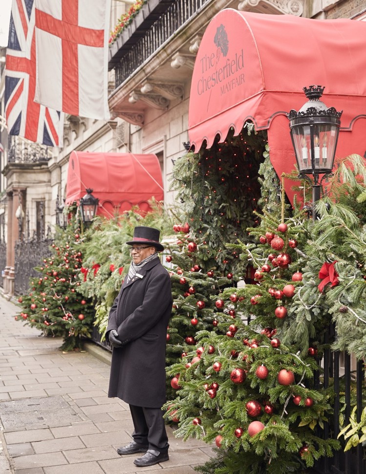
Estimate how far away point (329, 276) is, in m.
3.70
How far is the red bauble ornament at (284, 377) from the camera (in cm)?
372.9
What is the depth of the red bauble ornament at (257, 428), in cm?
363.3
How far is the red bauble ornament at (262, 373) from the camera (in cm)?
373.2
